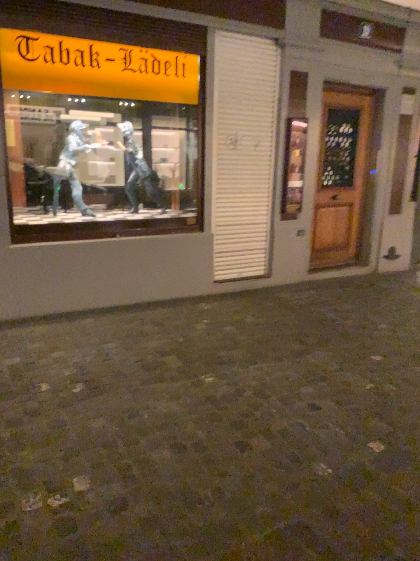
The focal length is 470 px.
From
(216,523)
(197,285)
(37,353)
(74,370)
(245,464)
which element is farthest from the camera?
(197,285)

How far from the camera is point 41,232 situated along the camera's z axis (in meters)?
4.10

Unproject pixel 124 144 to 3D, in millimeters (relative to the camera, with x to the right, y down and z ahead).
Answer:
(-832, -1276, 4590)

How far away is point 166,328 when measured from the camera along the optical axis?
3.95 metres

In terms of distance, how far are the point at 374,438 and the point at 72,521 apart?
1604mm

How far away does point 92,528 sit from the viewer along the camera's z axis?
1.88 metres

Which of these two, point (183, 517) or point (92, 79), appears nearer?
point (183, 517)

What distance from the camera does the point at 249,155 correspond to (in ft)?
16.4

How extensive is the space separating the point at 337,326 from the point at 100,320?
6.92ft

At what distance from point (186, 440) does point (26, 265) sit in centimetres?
230

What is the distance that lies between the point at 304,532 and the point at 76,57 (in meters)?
3.81

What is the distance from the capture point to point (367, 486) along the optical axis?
2160 mm

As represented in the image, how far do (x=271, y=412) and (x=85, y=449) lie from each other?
108cm

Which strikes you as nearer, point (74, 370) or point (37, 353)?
point (74, 370)

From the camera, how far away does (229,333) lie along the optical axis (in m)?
3.93

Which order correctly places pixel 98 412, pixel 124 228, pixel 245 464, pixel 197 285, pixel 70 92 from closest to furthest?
pixel 245 464
pixel 98 412
pixel 70 92
pixel 124 228
pixel 197 285

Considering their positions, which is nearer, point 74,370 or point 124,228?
point 74,370

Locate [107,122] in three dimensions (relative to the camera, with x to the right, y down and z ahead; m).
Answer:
(-0.98, -1.45, 4.47)

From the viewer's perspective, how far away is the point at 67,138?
4336 millimetres

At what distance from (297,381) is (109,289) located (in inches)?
81.4

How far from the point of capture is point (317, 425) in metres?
2.66

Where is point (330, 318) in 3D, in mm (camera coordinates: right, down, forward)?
(1150, 411, 4418)

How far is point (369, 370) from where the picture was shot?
337 centimetres
